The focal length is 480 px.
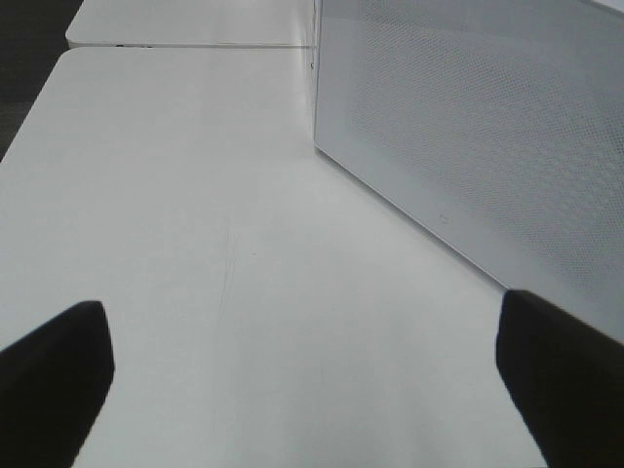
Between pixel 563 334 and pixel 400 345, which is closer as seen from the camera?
pixel 563 334

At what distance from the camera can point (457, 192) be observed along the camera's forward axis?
0.389m

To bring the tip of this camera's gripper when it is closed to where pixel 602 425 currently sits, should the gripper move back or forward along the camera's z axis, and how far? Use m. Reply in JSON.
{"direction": "back", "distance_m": 0.036}

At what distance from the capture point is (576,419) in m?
0.092

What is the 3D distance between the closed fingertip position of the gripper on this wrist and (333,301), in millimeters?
277

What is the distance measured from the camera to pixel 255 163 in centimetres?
50.6

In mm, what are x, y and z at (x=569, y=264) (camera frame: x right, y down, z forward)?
(179, 36, 335)

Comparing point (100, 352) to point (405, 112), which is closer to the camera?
point (100, 352)

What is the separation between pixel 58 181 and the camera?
0.485m

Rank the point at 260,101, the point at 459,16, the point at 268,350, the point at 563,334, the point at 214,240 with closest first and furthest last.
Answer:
the point at 563,334 < the point at 459,16 < the point at 268,350 < the point at 214,240 < the point at 260,101

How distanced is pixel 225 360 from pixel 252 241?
0.114m

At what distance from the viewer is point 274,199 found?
472mm

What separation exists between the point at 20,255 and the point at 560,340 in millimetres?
444

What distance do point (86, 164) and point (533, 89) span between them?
1.390 ft

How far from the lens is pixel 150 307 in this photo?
0.389m

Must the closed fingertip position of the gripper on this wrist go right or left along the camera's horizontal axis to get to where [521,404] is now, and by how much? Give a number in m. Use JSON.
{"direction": "right", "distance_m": 0.049}

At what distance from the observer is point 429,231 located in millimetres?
444

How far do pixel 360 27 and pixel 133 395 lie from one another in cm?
32.6

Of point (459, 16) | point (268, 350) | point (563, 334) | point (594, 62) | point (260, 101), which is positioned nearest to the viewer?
point (563, 334)

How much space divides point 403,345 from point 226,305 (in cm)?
14.3

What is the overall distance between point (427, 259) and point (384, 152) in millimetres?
103

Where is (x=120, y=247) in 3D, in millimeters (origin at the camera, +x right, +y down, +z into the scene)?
(-169, 31, 431)

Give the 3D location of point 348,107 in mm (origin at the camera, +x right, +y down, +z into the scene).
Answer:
(35, -97, 444)

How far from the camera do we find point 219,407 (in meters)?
0.336

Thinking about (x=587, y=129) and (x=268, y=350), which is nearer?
(x=587, y=129)

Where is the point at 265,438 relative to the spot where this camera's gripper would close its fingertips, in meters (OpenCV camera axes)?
(-0.030, 0.118, 0.202)

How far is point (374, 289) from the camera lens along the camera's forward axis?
40.3cm
